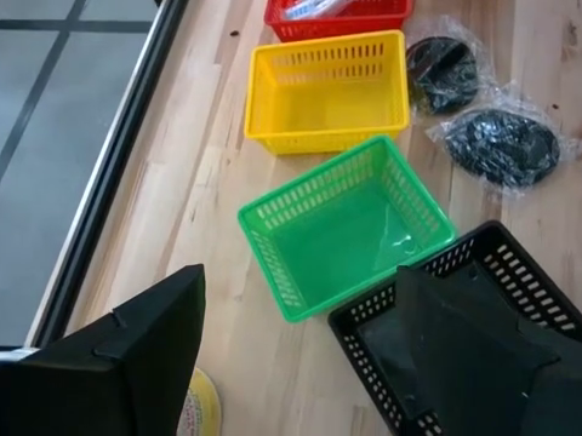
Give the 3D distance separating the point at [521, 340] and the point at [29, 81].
224.5 cm

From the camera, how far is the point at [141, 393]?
6.5 cm

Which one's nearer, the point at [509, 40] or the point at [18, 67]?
the point at [509, 40]

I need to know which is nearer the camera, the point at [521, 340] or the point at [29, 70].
the point at [521, 340]

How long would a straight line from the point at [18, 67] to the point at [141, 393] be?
233.9 cm

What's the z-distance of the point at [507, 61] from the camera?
42.1 cm

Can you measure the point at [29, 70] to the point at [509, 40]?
210.2 cm

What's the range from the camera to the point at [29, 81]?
178.5 cm

